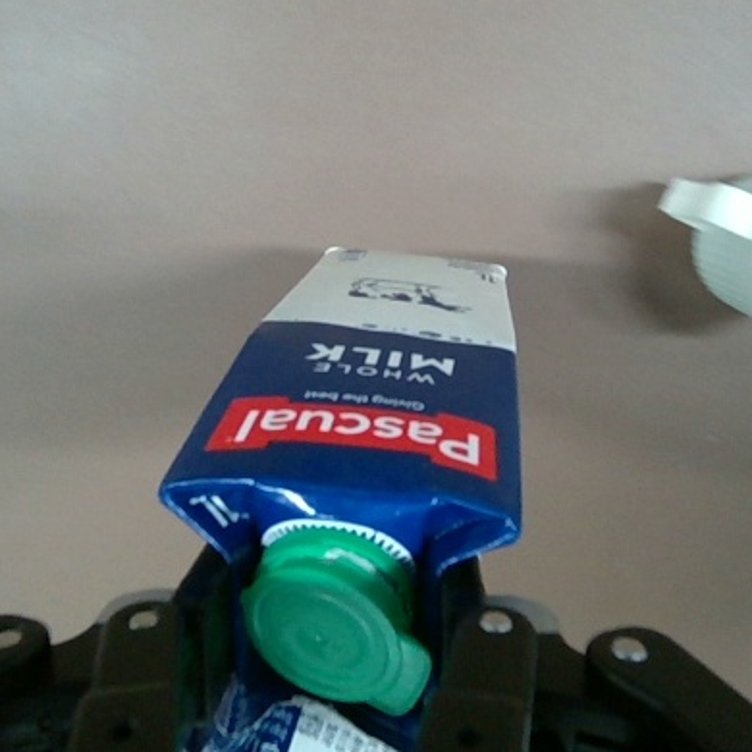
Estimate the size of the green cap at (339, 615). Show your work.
Real size ≈ 3.3 cm
Edge pixels: (258, 576), (428, 658)
Size in pixels = sqrt((428 - 258)^2 + (658 - 576)^2) = 189 px
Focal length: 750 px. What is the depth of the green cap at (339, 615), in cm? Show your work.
Distance = focal length * real size / size in pixels = 750 * 3.3 / 189 = 13.1 cm
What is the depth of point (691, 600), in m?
0.451
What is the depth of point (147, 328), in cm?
42.2
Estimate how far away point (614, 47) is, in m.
0.386
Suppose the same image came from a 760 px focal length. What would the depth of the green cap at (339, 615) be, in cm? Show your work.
Distance = focal length * real size / size in pixels = 760 * 3.3 / 189 = 13.3 cm
